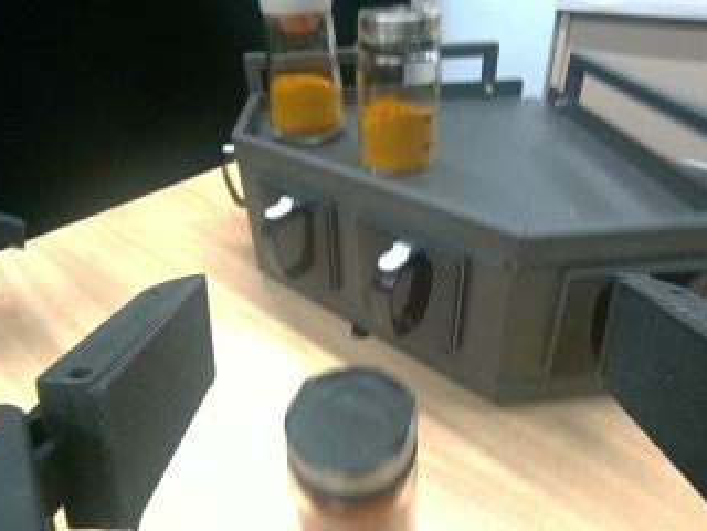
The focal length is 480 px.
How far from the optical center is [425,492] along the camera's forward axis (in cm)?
23.9

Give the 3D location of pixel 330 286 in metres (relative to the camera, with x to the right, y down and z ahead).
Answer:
(-0.017, 0.015, 0.353)

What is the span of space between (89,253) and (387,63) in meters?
0.32

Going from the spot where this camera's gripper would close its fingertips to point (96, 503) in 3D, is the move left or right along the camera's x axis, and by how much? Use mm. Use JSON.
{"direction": "left", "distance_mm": 47}

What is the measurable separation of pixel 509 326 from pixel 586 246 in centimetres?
5.8

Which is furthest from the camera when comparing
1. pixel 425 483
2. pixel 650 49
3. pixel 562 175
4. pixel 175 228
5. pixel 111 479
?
pixel 650 49

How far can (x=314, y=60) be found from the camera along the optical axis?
1.223 ft

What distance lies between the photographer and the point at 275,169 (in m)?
0.36

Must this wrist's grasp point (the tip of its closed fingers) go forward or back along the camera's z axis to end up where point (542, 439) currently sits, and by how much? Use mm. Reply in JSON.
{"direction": "forward", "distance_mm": 150}

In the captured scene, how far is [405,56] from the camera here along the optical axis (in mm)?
310

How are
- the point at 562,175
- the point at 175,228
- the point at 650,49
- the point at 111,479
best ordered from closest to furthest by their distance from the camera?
the point at 111,479, the point at 562,175, the point at 175,228, the point at 650,49

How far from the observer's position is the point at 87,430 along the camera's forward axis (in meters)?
0.06

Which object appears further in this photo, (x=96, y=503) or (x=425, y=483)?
(x=425, y=483)

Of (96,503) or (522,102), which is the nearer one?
(96,503)

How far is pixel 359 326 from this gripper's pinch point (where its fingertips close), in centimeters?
23.4

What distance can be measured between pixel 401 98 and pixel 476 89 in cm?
22.6

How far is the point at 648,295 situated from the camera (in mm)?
85

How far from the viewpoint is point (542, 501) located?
23.2 cm

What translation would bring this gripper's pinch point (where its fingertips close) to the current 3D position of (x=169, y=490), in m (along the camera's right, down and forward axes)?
(-0.105, 0.106, 0.131)

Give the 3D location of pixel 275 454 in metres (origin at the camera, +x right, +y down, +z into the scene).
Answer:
(-0.042, 0.101, 0.258)

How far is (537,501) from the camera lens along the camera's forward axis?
0.761 ft

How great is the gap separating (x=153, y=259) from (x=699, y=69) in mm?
1552

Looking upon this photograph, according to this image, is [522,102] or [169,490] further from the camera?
[522,102]

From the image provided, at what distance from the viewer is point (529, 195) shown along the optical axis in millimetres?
319

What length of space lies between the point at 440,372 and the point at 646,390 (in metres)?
0.23

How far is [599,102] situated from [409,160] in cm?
142.2

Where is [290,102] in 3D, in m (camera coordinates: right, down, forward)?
(-0.050, -0.130, 0.385)
